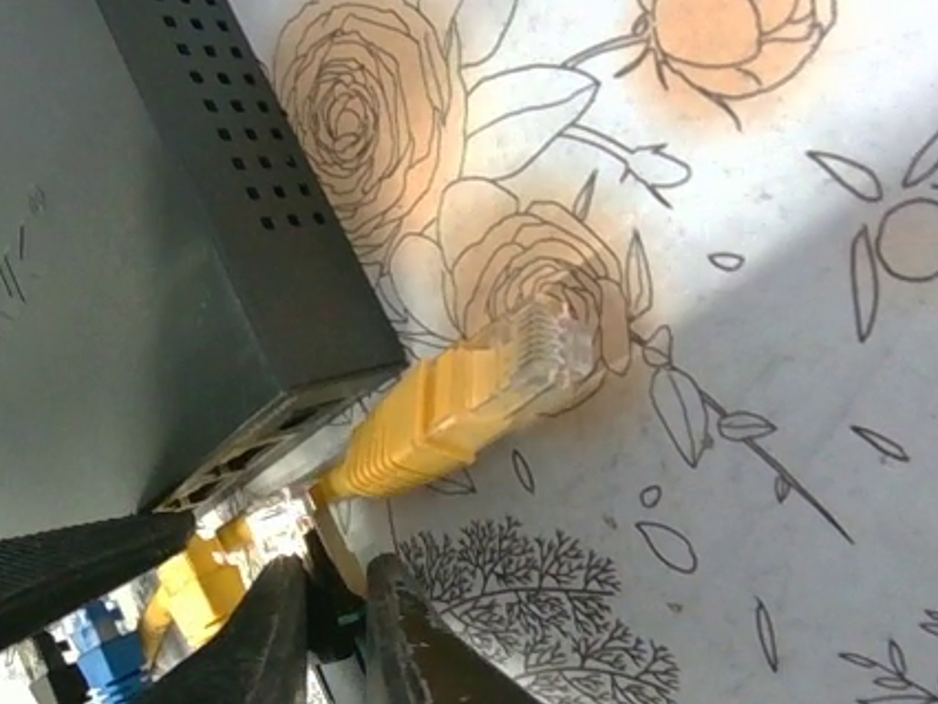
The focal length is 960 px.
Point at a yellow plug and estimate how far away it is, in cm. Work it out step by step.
Position in the image: (475, 393)
Opposite edges: (424, 360), (482, 449)
Size in pixels = √((482 − 424)² + (449 − 360)²) = 106 px
True size ≈ 1.4 cm
Depth = focal length × true size / size in pixels = 960 × 1.4 / 106 = 12.7 cm
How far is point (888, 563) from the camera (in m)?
0.100
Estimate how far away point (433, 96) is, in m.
0.127
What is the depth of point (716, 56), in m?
0.101
